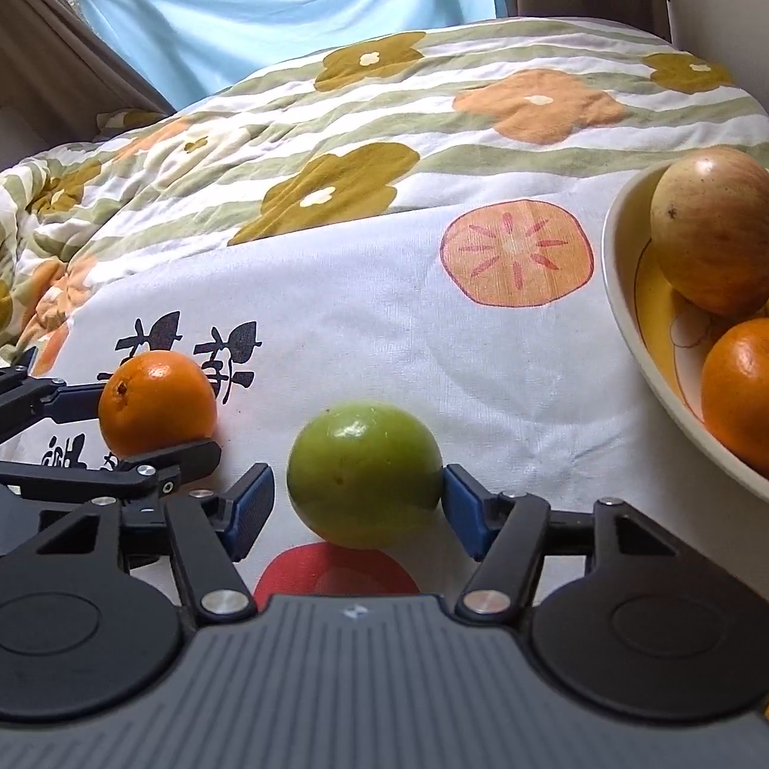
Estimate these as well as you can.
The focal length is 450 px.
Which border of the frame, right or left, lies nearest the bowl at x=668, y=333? right
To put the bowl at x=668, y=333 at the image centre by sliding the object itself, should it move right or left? left
